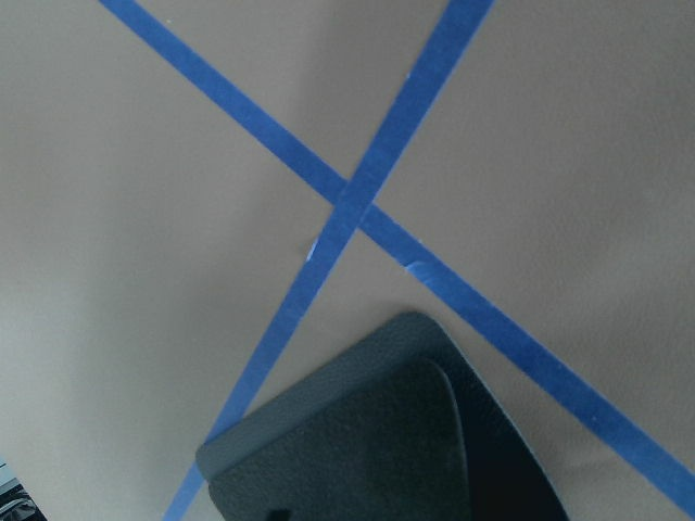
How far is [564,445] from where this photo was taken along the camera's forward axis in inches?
5.66

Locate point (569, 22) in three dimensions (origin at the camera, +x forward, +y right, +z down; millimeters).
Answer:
(114, 51, -54)

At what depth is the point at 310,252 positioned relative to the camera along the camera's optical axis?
175 mm

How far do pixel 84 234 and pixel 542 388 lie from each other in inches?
8.60

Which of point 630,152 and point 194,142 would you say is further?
point 194,142

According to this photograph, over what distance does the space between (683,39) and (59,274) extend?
11.34 inches

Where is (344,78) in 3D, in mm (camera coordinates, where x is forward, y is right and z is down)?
(148, -1, -53)

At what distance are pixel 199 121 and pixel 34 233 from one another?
15.2cm

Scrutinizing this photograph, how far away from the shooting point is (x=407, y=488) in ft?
0.557

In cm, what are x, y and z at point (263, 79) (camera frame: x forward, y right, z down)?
(16.4, -2.8, -5.9)

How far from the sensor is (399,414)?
0.167 meters

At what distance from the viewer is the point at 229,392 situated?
222mm

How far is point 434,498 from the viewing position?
0.540 ft

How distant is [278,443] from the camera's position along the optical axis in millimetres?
201

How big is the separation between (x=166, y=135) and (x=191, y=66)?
3.1 cm

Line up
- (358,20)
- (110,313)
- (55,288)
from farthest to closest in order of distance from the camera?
(55,288), (110,313), (358,20)

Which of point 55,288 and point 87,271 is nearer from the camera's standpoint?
point 87,271

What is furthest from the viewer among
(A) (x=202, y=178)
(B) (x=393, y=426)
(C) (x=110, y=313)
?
(C) (x=110, y=313)

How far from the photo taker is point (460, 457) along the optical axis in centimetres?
15.8

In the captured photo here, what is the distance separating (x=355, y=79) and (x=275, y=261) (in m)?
0.072

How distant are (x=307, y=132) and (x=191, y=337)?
114 millimetres

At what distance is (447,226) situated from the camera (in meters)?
0.144

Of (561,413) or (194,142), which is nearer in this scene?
(561,413)
